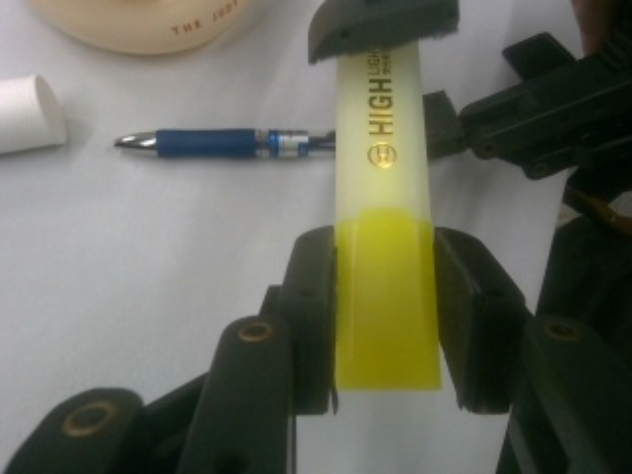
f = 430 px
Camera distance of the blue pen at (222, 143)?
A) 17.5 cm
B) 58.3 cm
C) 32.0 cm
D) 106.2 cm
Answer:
A
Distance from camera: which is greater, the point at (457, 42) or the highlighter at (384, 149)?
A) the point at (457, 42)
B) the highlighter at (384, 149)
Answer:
A
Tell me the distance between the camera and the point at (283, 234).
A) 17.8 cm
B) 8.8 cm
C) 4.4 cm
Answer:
A
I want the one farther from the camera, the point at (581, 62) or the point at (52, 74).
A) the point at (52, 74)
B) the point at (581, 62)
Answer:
A
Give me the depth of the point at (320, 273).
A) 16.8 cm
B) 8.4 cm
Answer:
B
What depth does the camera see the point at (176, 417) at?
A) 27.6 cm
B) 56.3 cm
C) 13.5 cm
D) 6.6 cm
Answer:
D
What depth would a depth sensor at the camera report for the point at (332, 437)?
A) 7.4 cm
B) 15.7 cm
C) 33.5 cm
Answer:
B
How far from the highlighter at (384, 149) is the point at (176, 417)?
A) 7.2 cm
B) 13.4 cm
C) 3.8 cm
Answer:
A
